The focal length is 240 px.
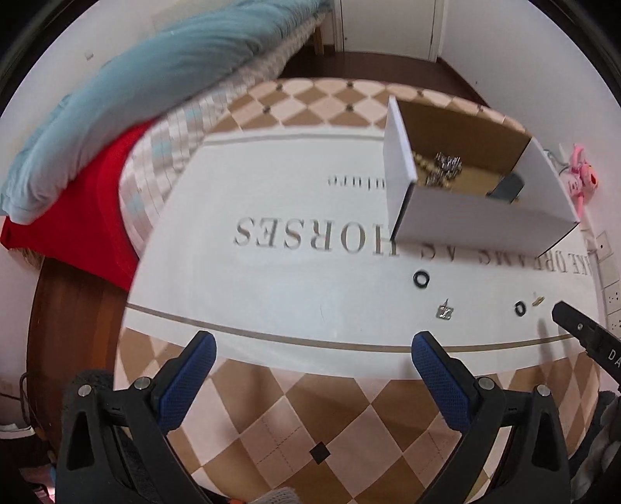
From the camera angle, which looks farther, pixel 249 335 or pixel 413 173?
pixel 249 335

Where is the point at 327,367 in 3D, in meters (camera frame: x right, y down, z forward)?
(0.010, 0.072, 0.154)

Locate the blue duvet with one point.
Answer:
[128,101]

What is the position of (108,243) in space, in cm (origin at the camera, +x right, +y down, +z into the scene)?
(-32.3, -3.1, 27.4)

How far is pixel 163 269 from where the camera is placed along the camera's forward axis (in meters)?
0.20

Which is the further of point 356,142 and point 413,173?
point 356,142

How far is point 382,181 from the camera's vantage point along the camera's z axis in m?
0.22

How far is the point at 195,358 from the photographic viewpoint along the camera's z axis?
8.8 cm

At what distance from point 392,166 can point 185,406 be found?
0.21 m

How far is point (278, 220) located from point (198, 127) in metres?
0.24

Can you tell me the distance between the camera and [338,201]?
21.0 centimetres

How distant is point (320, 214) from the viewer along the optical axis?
205mm

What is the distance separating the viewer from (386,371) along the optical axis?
148 millimetres

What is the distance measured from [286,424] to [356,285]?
0.12 metres

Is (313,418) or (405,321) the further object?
(405,321)

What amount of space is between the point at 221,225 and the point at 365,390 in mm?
185

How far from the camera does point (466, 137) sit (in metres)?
0.19

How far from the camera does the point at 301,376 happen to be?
15.2cm
